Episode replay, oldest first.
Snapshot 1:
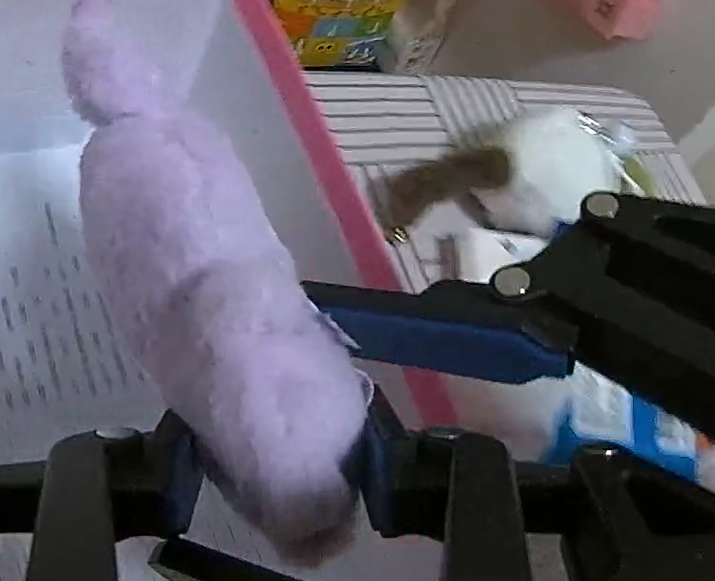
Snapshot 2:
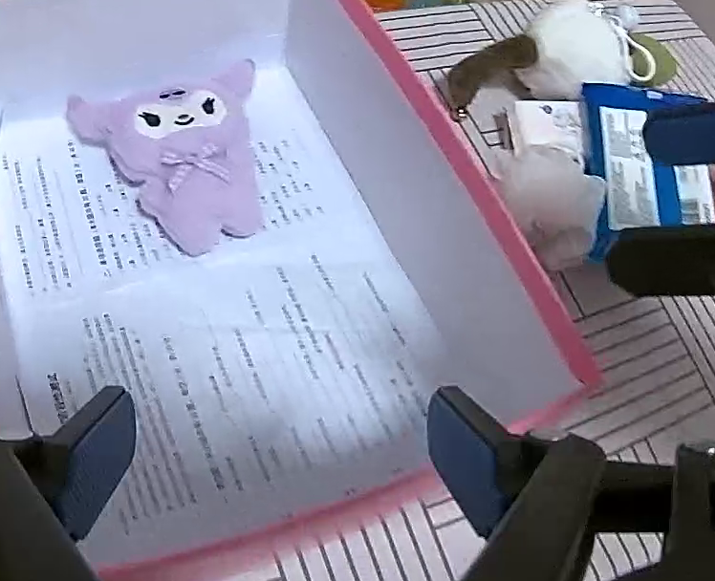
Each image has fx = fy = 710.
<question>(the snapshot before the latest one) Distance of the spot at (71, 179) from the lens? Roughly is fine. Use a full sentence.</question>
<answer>Looking through the camera, the spot at (71, 179) is about 0.29 m away.</answer>
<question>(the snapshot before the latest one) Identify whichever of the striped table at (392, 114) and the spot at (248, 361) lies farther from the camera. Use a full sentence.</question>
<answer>Of the pair the striped table at (392, 114) and the spot at (248, 361), the one farther out is the striped table at (392, 114).</answer>
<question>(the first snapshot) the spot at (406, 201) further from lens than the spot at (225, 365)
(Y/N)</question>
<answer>Y</answer>
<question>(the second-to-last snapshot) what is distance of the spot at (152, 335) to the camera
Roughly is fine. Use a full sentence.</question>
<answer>Measured from the camera, the spot at (152, 335) is 0.13 m away.</answer>
